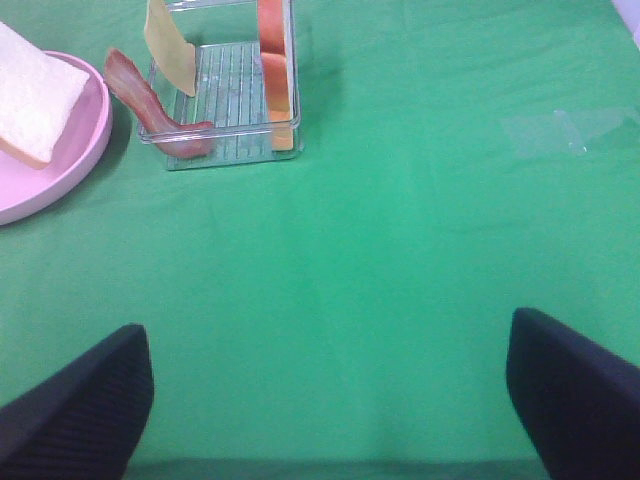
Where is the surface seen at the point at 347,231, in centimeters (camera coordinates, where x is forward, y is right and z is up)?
(39.0, 2.2, -0.8)

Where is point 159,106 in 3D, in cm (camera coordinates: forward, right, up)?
(41.5, -13.2, 9.5)

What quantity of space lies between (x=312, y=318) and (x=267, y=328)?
0.106 feet

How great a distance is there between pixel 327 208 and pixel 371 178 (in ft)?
0.154

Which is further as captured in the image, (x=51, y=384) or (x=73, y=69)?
(x=73, y=69)

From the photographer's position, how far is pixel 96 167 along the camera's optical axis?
0.446m

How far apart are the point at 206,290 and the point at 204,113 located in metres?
0.189

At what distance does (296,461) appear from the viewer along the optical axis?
0.993 ft

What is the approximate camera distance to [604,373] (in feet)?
0.283

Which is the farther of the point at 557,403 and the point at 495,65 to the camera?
the point at 495,65

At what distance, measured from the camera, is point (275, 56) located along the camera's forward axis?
0.357 meters

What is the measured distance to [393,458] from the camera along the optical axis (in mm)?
300

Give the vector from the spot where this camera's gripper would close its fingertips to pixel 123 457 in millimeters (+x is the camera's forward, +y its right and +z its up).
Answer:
(-11, -45, -10)

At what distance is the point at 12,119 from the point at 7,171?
45 millimetres

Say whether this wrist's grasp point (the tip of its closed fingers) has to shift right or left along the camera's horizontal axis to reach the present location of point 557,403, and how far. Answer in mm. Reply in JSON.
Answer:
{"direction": "right", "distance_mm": 42}

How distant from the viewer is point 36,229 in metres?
0.412

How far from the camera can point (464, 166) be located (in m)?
0.417

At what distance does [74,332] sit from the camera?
1.180 ft

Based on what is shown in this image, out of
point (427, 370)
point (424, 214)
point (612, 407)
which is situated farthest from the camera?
point (424, 214)

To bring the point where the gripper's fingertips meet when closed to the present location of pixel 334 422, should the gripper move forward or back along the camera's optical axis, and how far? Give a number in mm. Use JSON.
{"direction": "forward", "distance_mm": 197}

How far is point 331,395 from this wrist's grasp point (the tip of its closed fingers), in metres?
0.219

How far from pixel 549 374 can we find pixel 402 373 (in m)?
0.235

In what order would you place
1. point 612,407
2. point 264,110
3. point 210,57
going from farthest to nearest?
point 210,57 > point 264,110 > point 612,407

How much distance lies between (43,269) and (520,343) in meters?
0.380

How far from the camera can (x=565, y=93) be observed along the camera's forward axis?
455mm

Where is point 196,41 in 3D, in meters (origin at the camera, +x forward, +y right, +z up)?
(0.543, -0.133, 0.194)
